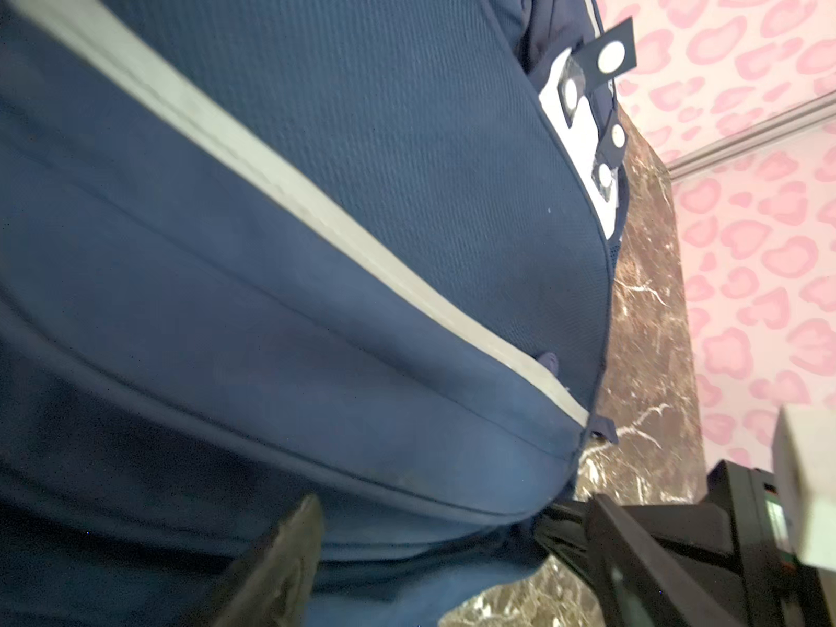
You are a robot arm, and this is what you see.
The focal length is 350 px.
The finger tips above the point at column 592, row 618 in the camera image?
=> yes
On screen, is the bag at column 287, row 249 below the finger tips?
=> no
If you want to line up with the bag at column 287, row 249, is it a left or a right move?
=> left
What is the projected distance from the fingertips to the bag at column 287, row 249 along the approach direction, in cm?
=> 2.0 centimetres
